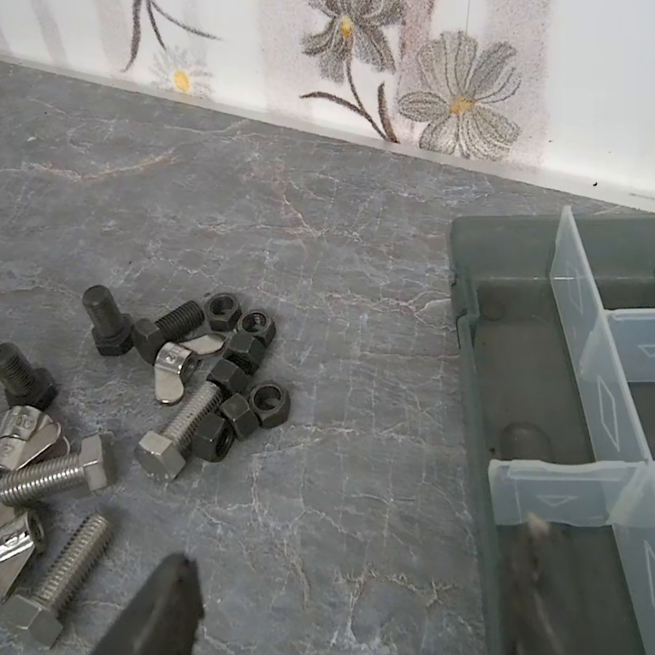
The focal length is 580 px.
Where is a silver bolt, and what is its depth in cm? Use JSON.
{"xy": [38, 480], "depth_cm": 28.1}
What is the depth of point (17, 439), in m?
0.301
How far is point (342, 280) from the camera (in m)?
0.380
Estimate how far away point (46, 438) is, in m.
0.302
